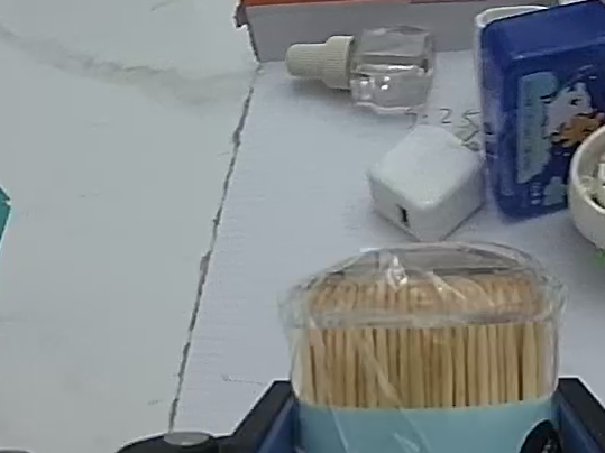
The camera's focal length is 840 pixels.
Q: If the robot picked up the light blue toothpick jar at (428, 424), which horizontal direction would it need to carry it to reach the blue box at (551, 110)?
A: Right.
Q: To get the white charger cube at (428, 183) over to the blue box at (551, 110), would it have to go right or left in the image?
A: Right.
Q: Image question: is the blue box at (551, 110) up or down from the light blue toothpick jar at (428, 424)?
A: Up.
